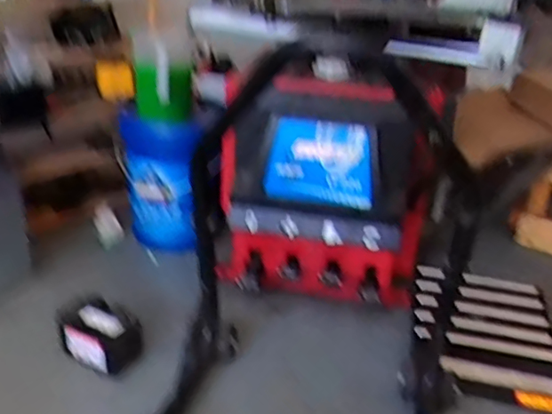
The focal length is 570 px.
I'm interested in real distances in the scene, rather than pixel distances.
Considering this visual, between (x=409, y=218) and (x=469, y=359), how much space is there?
399mm

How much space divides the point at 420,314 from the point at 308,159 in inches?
17.95

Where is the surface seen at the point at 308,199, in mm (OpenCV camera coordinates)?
(72, -17, 1286)

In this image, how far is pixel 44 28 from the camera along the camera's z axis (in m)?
1.55

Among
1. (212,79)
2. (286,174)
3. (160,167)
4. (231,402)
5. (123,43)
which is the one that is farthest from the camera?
(212,79)

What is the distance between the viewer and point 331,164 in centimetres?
125.6

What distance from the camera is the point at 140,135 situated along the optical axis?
1.51m

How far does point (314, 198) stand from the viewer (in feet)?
4.22

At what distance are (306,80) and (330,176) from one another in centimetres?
22.3

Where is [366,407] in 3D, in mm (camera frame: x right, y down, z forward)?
(177, 390, 1114)

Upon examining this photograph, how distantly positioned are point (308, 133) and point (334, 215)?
19.3 centimetres

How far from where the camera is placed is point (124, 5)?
1.84 metres

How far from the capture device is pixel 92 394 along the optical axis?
108.3 centimetres

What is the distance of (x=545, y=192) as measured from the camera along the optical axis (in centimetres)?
164.7

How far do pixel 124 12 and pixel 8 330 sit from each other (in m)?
1.11

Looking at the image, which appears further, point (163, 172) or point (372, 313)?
point (163, 172)

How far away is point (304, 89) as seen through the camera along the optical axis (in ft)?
4.31

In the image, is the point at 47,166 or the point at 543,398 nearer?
the point at 543,398

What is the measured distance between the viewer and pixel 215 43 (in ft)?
6.60

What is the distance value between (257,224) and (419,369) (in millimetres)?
480

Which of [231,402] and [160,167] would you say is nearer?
[231,402]

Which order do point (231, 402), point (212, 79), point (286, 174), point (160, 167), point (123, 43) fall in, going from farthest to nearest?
point (212, 79), point (123, 43), point (160, 167), point (286, 174), point (231, 402)

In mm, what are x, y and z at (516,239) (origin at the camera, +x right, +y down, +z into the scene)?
(732, 99, 1739)
